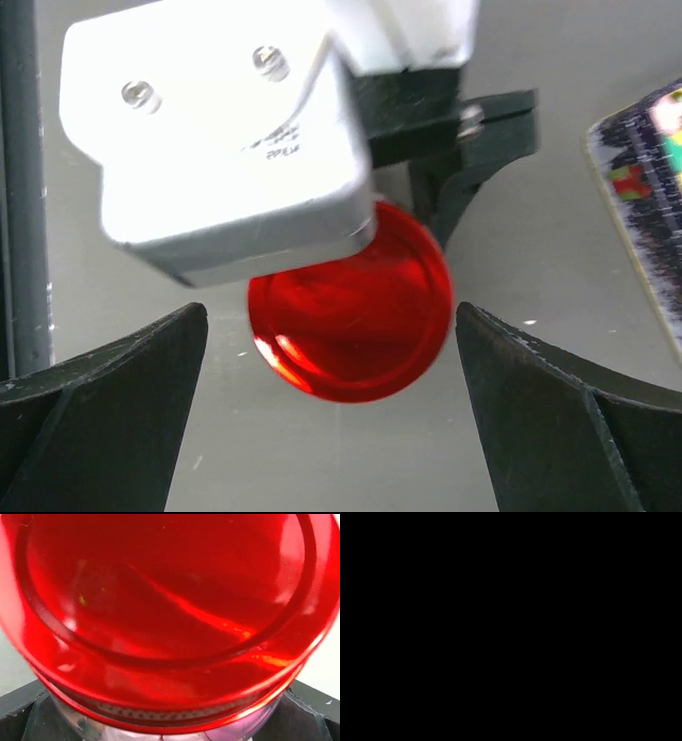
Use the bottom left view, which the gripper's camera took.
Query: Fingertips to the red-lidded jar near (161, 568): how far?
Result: ~98 mm
